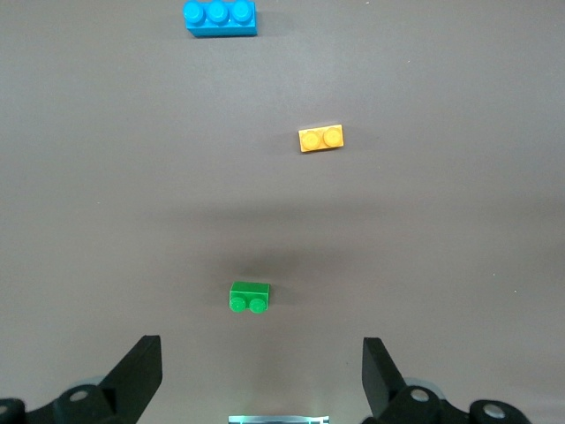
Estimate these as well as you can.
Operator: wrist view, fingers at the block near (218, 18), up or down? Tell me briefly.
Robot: Nudge it up.
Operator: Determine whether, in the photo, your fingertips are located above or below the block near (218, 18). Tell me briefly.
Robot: In the photo, the fingertips are below the block near (218, 18).
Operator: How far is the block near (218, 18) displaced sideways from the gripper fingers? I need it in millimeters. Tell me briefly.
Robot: Estimate: 78 mm left.
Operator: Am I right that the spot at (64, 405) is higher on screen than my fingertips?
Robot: No.
